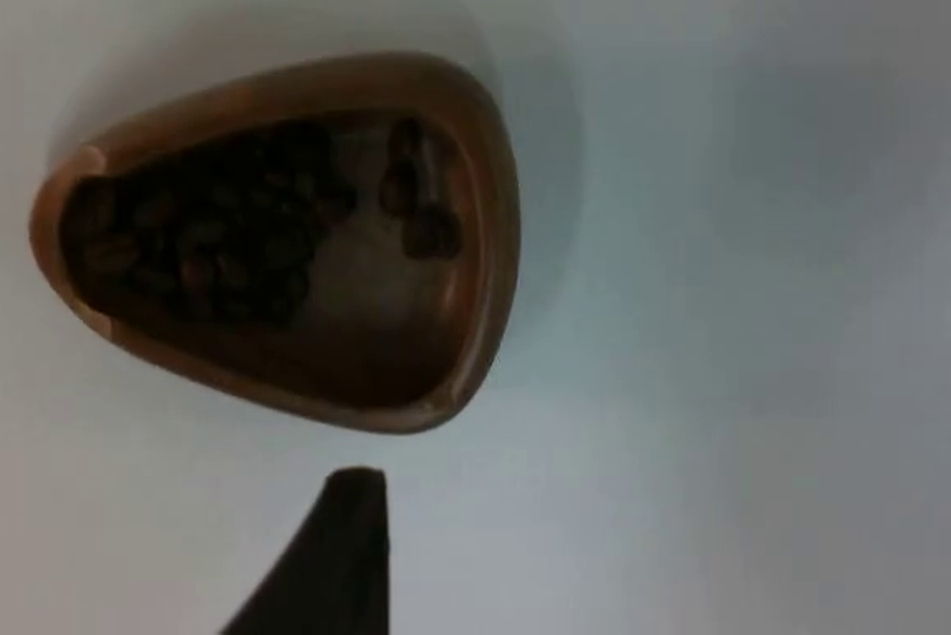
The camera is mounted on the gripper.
the bowl width across = 67 mm
longest side of the bowl = 96 mm
the bowl camera range = 216 mm
